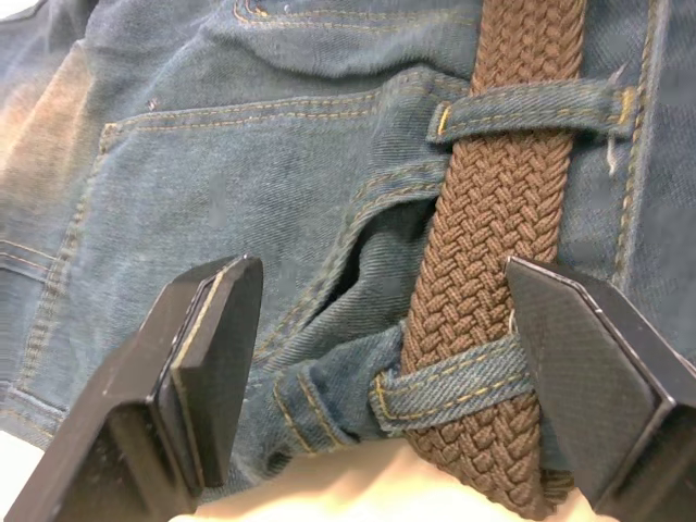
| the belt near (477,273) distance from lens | 104 millimetres |
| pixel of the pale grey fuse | pale grey fuse not found |
